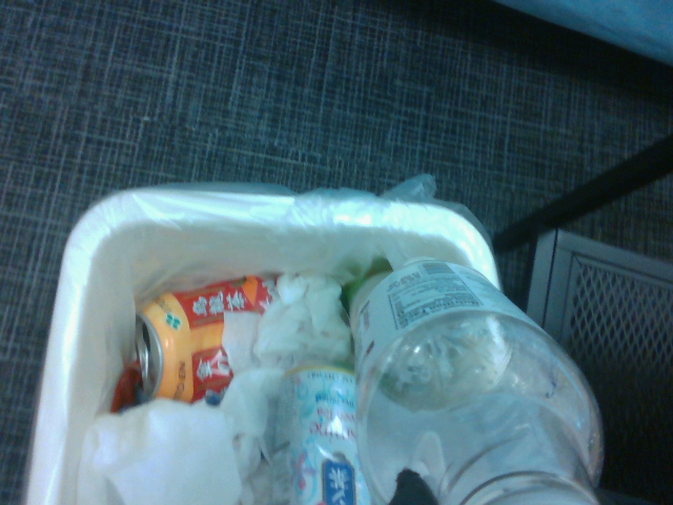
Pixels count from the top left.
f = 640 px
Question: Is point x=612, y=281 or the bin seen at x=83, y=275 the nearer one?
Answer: the bin seen at x=83, y=275

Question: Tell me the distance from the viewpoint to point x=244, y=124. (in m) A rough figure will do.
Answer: around 0.77 meters

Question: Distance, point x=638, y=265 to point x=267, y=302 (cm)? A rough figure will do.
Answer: around 46 centimeters

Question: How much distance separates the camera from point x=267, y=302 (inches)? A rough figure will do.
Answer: around 17 inches

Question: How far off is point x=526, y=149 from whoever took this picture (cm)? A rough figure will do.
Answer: around 82 centimeters

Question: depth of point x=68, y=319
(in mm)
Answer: around 325 millimeters

